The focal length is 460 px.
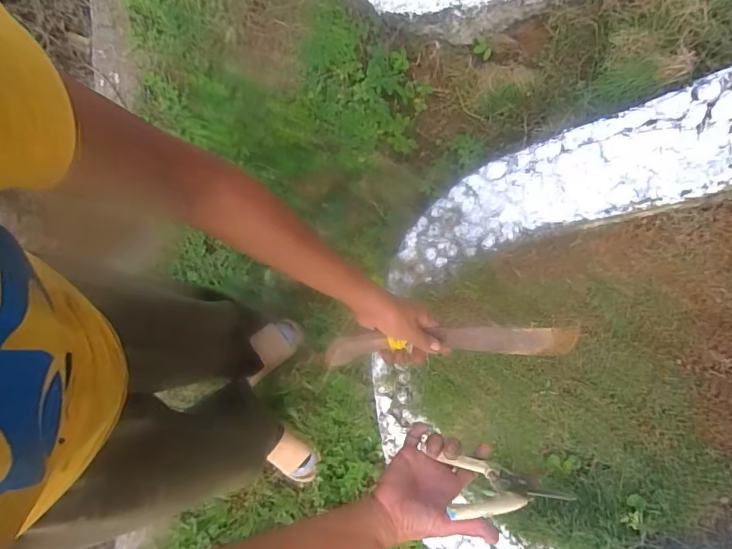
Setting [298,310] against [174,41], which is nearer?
[298,310]

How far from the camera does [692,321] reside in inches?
26.27

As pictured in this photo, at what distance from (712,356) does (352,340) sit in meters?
0.545

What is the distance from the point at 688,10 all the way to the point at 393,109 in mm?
685

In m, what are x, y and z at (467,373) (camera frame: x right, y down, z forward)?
(0.179, 0.173, 0.791)

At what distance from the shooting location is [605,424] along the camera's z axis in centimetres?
71.0

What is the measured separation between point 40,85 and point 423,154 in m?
0.944

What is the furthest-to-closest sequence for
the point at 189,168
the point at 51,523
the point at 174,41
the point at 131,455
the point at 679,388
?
the point at 174,41 > the point at 679,388 > the point at 131,455 > the point at 51,523 > the point at 189,168

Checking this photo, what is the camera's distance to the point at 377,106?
4.058 ft

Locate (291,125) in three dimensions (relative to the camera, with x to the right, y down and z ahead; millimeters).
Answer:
(-226, -462, 1453)

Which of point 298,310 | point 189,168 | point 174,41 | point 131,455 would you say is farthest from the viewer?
point 174,41

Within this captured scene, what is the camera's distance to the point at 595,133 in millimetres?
686

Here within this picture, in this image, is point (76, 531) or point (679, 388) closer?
point (76, 531)

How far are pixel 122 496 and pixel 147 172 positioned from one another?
1.390 feet

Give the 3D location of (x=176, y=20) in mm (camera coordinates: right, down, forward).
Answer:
(-635, -861, 1617)

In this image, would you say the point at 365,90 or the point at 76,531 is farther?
the point at 365,90

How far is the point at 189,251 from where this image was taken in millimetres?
1402

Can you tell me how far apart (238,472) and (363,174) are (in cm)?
80.7

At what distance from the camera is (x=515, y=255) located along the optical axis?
781 mm

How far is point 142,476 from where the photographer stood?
24.16 inches

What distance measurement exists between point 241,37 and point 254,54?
69mm

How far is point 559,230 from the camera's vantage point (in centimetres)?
74.2

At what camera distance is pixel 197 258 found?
1392mm
